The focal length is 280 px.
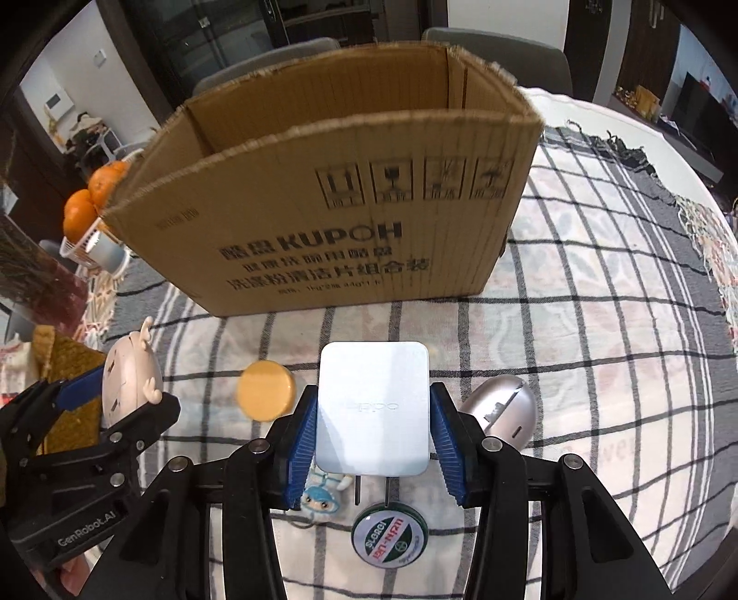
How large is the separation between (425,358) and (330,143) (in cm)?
8.7

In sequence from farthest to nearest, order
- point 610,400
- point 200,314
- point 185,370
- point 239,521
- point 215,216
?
point 200,314
point 185,370
point 610,400
point 215,216
point 239,521

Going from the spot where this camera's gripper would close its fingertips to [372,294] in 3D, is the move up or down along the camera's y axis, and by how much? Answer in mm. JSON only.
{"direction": "up", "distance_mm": 53}

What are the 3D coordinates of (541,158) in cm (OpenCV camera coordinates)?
(21.5, -20.4, 27.4)

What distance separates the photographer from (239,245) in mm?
137

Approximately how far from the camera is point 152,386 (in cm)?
10.5

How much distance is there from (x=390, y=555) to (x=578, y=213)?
0.35 metres

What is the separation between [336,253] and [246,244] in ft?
0.16

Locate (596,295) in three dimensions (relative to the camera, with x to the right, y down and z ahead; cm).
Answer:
(20.0, -2.1, 19.8)

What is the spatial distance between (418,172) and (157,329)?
11.65 inches

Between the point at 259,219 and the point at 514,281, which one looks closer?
the point at 259,219

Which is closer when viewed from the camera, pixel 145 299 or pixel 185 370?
pixel 185 370

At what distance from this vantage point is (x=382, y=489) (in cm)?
16.6

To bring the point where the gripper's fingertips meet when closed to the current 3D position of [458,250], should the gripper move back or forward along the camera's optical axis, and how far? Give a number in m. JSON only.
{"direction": "forward", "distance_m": 0.021}

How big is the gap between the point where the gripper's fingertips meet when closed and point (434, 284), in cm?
9.2

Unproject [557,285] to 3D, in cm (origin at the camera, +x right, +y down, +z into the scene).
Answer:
(15.8, -2.8, 20.6)

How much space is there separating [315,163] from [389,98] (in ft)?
0.50

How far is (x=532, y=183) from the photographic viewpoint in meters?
0.26

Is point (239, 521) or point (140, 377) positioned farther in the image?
point (140, 377)

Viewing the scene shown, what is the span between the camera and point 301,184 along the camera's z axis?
10.3 cm

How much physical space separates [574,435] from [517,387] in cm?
7.3

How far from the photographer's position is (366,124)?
0.261 ft

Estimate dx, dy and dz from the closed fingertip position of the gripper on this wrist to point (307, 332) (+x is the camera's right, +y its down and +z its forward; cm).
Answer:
(-5.2, -2.6, 9.0)

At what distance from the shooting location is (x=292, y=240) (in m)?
0.14

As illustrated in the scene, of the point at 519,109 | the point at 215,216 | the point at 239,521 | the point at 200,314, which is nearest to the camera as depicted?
the point at 239,521

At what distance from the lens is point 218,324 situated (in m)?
0.23

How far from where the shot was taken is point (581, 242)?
0.723 ft
